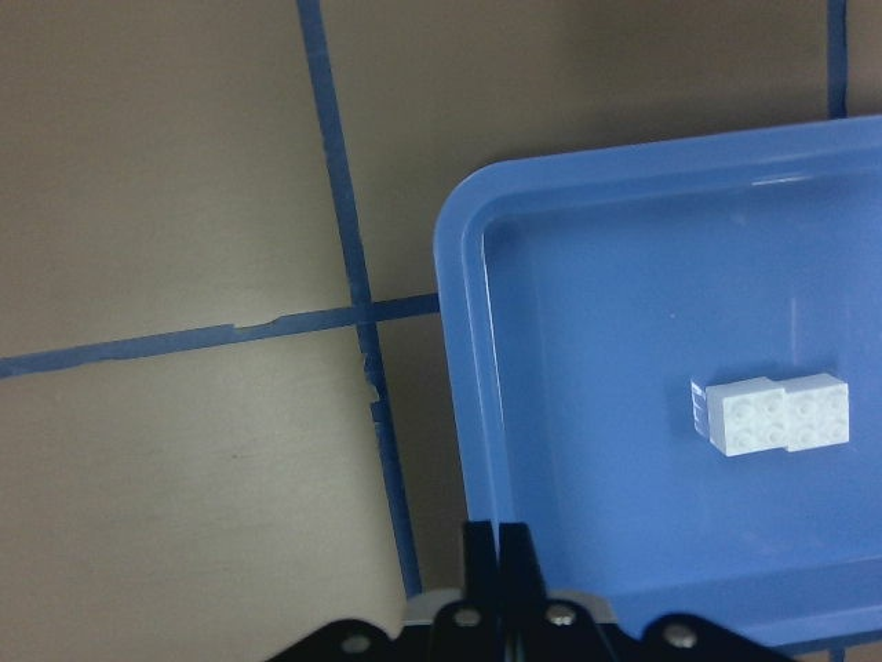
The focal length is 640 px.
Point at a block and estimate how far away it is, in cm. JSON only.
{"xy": [746, 410], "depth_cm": 31.6}
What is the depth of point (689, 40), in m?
0.296
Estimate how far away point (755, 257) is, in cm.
31.9
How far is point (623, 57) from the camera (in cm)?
29.7
